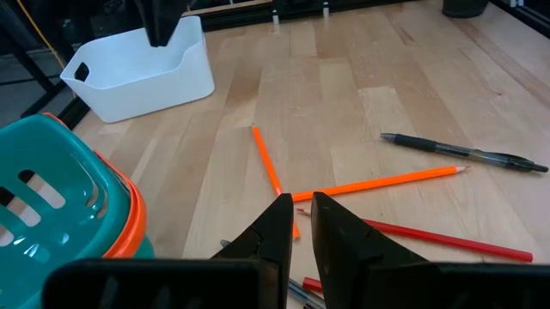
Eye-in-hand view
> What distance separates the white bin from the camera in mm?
Roughly 485 millimeters.
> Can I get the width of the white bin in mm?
Maybe 184 millimeters.
